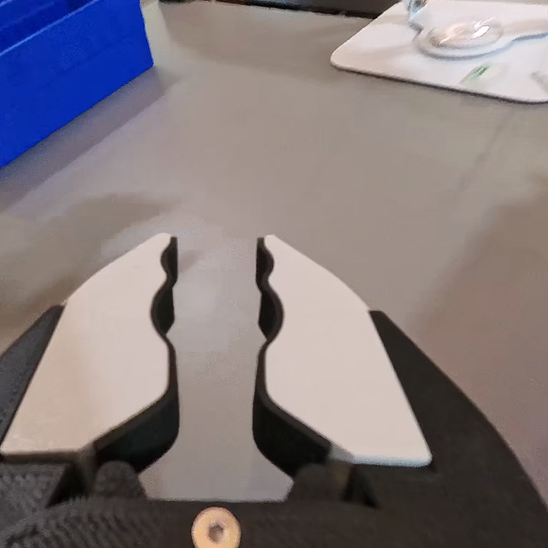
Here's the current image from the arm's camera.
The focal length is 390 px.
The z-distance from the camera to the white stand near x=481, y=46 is 40.1 cm.
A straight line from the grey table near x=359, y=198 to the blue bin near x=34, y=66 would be 37.6 cm long.
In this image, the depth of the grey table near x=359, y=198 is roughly 31.2 cm.
